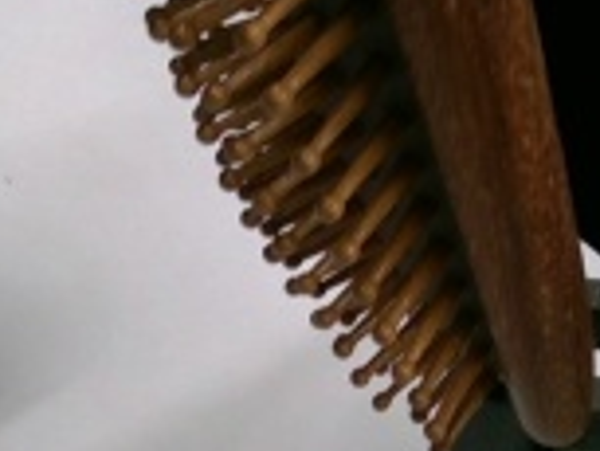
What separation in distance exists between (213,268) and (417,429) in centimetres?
11.1

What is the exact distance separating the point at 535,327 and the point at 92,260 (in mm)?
263

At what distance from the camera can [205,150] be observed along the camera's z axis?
427 millimetres

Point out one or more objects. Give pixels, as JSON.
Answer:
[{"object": "wooden bristles", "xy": [311, 131]}]

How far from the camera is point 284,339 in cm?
36.4

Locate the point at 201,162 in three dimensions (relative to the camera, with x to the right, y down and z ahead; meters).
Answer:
(-0.049, -0.031, 0.419)

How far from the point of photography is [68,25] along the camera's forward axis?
44.8cm

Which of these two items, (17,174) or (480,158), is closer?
(480,158)

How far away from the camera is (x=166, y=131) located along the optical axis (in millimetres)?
423

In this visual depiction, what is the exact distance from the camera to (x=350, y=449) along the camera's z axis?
1.115 ft

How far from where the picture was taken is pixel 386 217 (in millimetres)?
108

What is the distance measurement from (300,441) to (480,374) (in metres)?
0.212

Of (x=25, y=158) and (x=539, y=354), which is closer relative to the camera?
(x=539, y=354)

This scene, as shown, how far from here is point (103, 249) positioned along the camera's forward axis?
352mm

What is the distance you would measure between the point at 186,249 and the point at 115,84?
0.360 feet

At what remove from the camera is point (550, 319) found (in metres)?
0.108

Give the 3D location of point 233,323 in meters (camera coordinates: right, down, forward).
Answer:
(-0.028, 0.041, 0.357)
